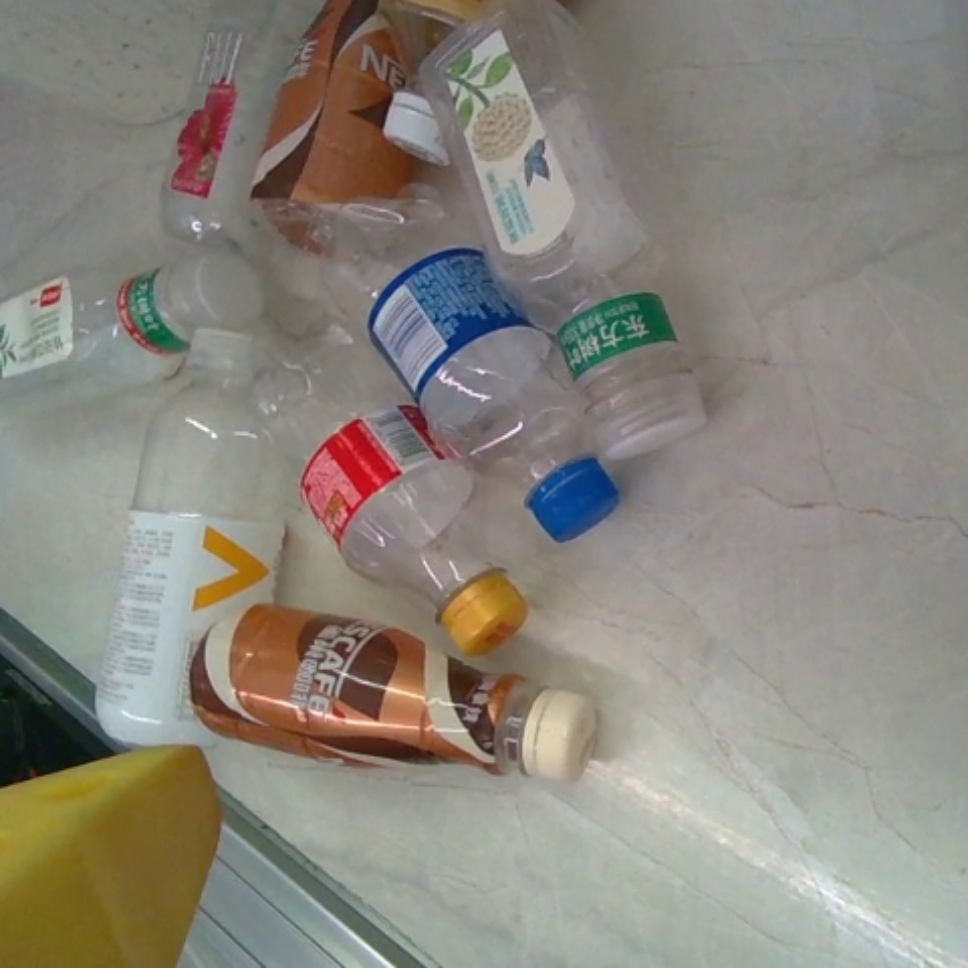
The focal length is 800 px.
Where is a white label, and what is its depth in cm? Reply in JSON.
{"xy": [21, 333], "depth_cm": 40.6}
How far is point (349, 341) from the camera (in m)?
0.34
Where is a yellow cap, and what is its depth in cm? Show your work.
Position in the image: (487, 614)
Edges: (454, 638), (515, 589)
Size in the image = √((515 - 454)² + (638 - 589)²) = 78 px
Actual size ≈ 2.8 cm
Distance = focal length × actual size / size in the image = 800 × 2.8 / 78 = 28.7 cm
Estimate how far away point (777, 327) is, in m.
0.28
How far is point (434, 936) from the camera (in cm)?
33.3
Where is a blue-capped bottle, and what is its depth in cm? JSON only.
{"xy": [468, 353], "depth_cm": 28.2}
